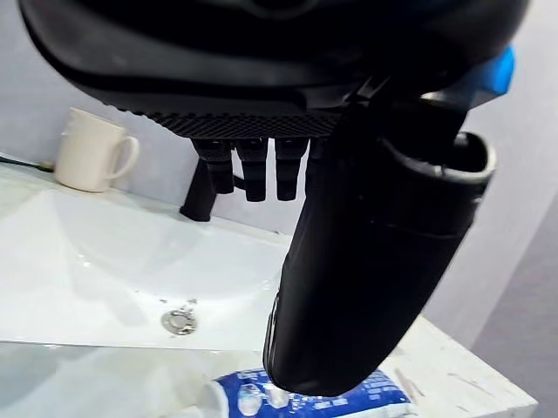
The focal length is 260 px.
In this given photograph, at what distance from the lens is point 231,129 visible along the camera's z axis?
0.266 feet

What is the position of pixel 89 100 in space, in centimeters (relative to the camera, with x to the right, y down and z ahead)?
(-32.5, -18.8, 42.9)

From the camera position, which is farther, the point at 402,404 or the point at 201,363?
the point at 402,404

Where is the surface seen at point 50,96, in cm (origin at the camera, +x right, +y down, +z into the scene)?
(-37.1, -18.6, 40.8)

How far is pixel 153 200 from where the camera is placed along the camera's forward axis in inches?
20.29

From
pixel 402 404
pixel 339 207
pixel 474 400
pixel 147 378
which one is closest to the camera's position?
pixel 339 207

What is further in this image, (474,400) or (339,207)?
(474,400)

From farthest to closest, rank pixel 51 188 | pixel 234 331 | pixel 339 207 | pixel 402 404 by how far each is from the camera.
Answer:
pixel 234 331, pixel 51 188, pixel 402 404, pixel 339 207

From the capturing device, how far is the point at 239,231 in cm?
55.5

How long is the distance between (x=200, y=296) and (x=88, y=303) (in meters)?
0.168

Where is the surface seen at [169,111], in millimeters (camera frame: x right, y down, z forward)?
(-28, -25, 62)

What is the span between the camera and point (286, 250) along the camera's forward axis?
57.4cm

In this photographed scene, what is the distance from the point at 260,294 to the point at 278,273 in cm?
5.7

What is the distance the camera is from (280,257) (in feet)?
1.849

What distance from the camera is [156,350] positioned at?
0.193m

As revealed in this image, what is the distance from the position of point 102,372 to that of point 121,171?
35.4cm

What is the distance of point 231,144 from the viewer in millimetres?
128

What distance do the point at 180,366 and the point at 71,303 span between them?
0.261 meters

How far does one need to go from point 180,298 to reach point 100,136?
0.938 feet

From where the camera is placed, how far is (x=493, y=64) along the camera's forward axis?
0.049 metres

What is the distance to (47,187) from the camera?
14.56 inches

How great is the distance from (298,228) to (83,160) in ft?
1.498
